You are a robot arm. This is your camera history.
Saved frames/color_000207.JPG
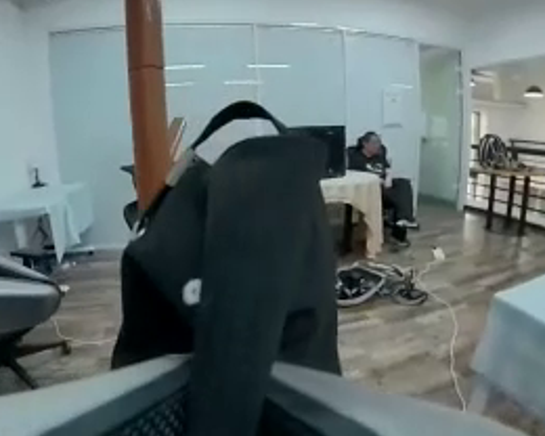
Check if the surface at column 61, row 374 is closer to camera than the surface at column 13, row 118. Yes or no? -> Yes.
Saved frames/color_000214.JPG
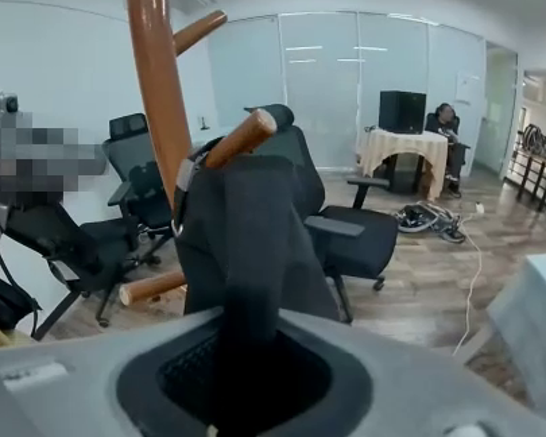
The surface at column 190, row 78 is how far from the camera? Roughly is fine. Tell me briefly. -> It's about 8 feet away.
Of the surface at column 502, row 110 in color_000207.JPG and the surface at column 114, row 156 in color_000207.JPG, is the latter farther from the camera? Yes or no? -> No.
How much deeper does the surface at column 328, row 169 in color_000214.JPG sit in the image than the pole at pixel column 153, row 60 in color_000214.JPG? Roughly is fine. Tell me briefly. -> Depth difference is 10 feet.
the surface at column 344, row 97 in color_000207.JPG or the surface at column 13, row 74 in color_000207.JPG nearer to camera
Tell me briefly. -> The surface at column 13, row 74 in color_000207.JPG is in front.
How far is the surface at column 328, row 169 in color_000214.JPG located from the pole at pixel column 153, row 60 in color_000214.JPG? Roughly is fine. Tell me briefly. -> My estimate is 11 feet.
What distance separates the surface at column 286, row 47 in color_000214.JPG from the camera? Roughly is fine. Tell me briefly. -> Depth: 7 feet.
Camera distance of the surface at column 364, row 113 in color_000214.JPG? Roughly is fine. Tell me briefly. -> Somewhere near 9 feet.
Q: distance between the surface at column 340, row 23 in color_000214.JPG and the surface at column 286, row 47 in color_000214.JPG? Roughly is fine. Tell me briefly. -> I'd say 3 feet.
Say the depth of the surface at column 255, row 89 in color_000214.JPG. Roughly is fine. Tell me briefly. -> Estimated at 9 feet.
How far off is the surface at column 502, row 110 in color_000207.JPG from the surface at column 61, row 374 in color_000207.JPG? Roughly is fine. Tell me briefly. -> Just about 18 feet.
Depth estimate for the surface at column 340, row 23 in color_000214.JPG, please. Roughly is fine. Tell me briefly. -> 7 feet or so.
